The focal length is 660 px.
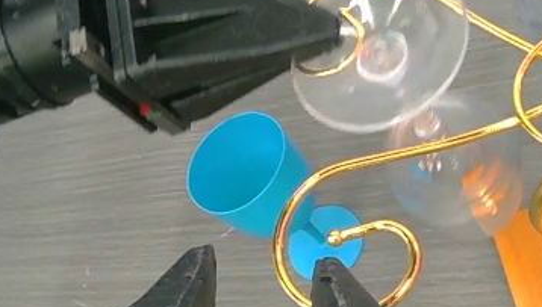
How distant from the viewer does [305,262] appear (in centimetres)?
60.1

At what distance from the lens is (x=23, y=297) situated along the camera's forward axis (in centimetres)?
76.1

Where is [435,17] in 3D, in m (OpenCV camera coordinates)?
(0.060, -0.050, 0.244)

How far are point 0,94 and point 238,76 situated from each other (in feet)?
0.357

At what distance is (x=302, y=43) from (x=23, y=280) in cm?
63.2

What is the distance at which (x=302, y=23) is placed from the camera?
10.28 inches

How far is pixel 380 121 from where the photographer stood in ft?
0.798

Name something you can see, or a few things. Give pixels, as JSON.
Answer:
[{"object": "gold curl", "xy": [415, 256]}]

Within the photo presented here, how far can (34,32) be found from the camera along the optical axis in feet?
0.923

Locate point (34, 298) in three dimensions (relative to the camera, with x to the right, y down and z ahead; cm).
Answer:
(-27.7, 17.0, 75.4)

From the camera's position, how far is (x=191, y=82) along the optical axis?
10.54 inches

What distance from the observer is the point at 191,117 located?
0.296m

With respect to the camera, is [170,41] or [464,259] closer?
[170,41]

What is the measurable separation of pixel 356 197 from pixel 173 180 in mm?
224

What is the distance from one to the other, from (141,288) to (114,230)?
0.090 metres

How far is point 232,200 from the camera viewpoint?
524 mm

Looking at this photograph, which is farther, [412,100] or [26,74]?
[26,74]

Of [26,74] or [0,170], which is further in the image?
[0,170]
